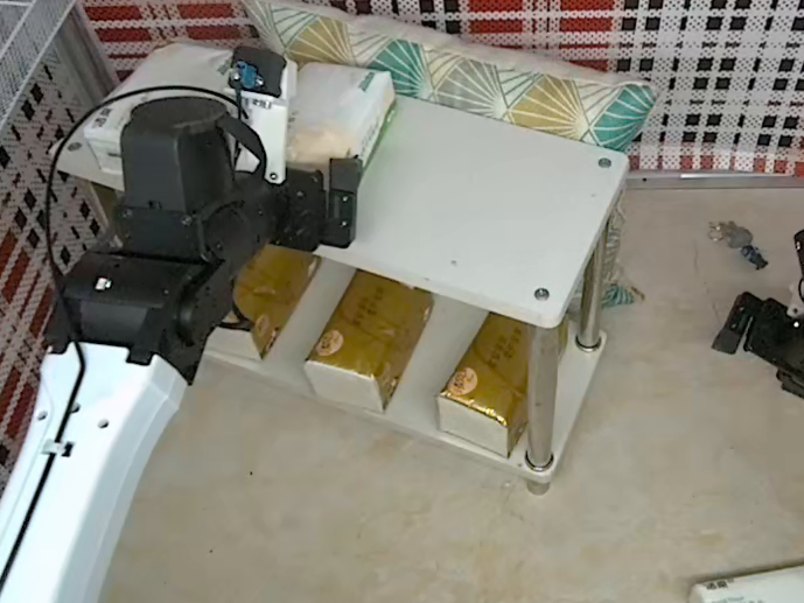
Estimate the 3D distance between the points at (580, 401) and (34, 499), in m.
0.61
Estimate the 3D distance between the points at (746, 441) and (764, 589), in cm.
20.2
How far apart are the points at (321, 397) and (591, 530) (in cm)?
32.3
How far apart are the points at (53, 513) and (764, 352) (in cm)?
66.3
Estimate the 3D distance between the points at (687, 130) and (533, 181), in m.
0.56
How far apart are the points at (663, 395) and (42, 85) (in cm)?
83.3
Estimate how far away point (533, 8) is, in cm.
107.6
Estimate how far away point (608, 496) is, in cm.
93.8
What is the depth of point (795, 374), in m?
0.88
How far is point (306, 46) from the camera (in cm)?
85.1
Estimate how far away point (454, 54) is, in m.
0.83
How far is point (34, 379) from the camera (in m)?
1.00
